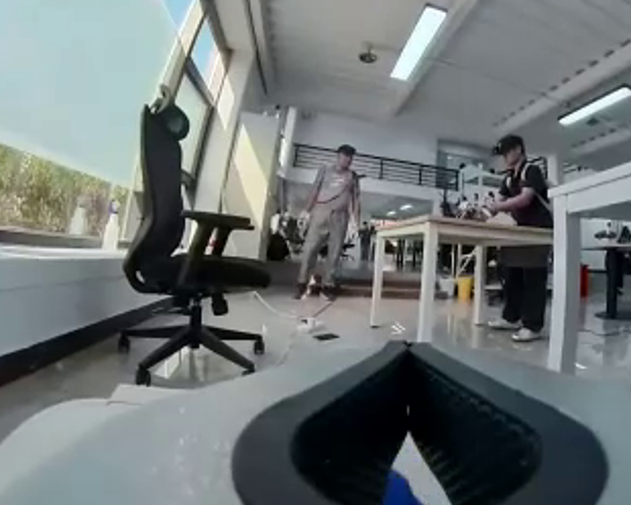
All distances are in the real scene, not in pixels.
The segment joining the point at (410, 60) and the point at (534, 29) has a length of 1.30 m.
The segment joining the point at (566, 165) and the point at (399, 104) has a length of 3.25 m.
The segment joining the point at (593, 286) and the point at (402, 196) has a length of 3.46 m.
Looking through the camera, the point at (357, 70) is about 3.42 m away.
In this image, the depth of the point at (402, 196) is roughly 4.54 m.
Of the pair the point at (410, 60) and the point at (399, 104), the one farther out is the point at (399, 104).
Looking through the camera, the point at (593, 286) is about 3.65 m away.
